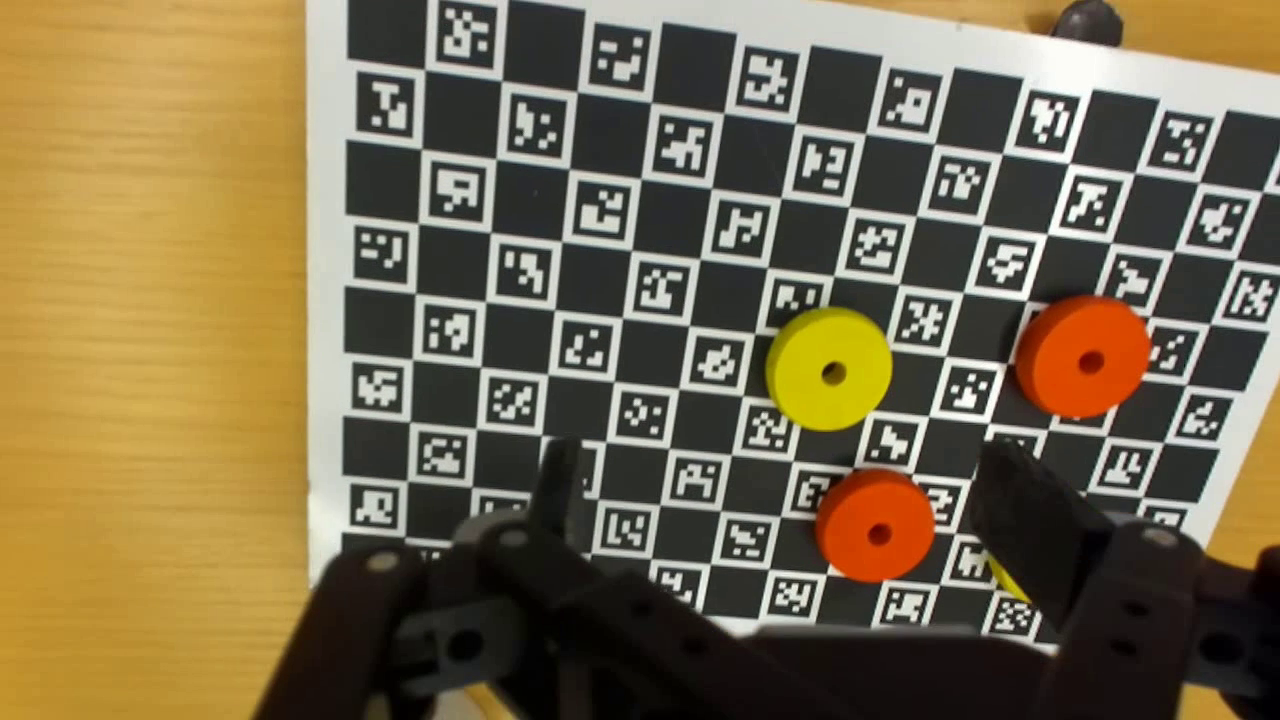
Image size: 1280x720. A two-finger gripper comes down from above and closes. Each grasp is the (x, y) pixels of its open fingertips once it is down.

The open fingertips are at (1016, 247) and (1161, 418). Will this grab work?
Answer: Yes

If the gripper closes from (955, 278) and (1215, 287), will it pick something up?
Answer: No

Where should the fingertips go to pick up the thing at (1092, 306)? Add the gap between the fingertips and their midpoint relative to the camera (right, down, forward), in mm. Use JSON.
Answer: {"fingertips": [[1018, 433], [1132, 264]], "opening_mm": 59, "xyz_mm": [131, -4, 224]}

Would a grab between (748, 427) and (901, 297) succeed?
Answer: Yes

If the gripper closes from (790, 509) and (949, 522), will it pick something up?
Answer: Yes

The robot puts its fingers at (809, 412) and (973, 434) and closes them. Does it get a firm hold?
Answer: No

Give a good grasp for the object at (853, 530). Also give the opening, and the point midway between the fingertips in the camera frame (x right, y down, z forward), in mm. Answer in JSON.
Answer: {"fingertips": [[792, 565], [950, 472]], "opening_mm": 59, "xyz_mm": [74, 51, 239]}

